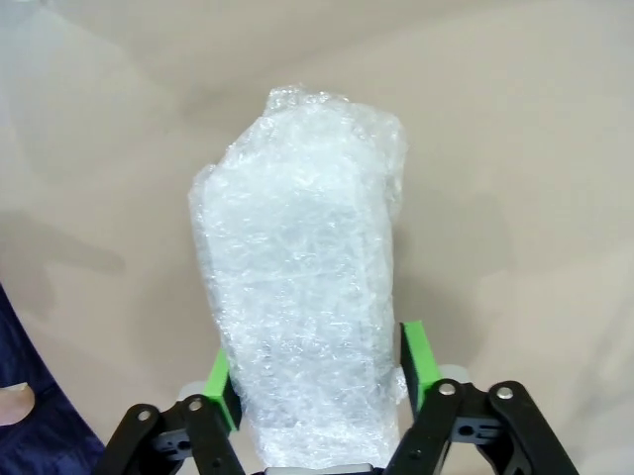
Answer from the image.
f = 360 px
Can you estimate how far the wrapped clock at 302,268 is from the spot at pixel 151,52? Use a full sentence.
The direct distance between the spot at pixel 151,52 and the wrapped clock at 302,268 works out to 145 mm.
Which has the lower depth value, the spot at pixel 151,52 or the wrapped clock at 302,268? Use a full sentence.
Measured from the camera, the closer of the spot at pixel 151,52 and the wrapped clock at 302,268 is the wrapped clock at 302,268.
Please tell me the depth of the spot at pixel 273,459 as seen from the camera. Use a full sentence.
The depth at the spot at pixel 273,459 is 121 mm.
